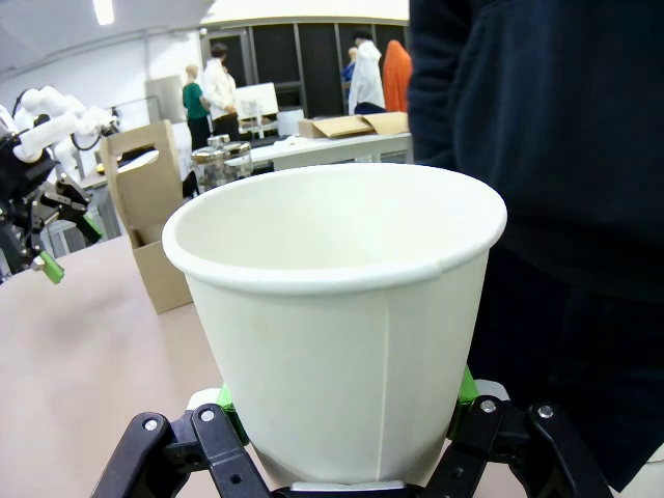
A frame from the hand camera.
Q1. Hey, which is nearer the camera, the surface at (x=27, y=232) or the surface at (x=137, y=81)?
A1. The surface at (x=27, y=232)

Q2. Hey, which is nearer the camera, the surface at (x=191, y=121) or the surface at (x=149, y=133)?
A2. The surface at (x=149, y=133)

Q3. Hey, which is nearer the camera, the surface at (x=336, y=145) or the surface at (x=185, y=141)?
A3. The surface at (x=336, y=145)

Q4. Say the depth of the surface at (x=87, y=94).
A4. Approximately 4.55 meters

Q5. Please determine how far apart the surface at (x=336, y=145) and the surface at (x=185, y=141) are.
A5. Approximately 4.59 meters

